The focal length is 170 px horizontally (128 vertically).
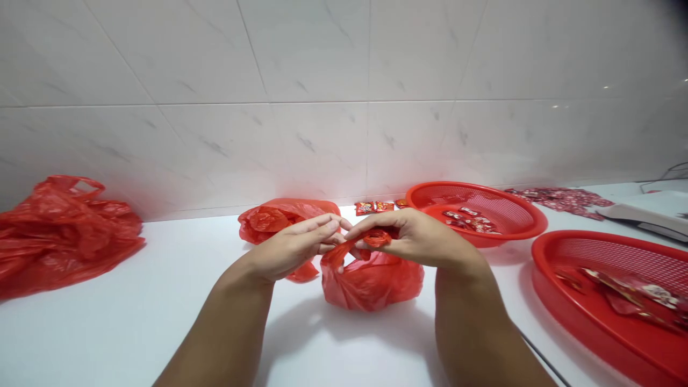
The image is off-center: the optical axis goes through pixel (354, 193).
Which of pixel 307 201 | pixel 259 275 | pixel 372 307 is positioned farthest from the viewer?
pixel 307 201

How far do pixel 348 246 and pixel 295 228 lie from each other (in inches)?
2.83

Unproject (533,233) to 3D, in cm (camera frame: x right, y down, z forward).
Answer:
(43.4, 12.9, 41.1)

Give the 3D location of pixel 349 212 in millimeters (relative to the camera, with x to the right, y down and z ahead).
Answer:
(-19, 99, 651)

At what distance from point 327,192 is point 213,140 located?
1.240 feet

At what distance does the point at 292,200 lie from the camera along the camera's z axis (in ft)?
1.698

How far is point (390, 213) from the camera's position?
194 mm

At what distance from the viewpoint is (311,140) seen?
1.631 feet

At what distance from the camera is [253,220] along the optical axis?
0.414 m

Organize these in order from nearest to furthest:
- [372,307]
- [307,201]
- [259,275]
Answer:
[259,275], [372,307], [307,201]

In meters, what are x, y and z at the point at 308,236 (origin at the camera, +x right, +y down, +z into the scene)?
(-0.051, 0.064, 0.188)

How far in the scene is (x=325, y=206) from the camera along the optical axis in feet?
1.740

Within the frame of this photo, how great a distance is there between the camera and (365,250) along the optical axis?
0.212 meters

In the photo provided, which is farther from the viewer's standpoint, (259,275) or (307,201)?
(307,201)

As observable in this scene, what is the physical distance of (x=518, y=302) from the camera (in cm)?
37.7

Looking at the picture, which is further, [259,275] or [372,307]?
[372,307]

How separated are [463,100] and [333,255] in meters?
0.623

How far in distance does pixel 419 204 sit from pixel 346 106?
0.513m

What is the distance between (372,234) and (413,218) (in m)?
0.057

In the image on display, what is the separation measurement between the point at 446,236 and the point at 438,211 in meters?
0.503

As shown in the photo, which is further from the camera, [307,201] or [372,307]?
[307,201]

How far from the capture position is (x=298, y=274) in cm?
37.5

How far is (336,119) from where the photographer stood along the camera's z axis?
0.464m
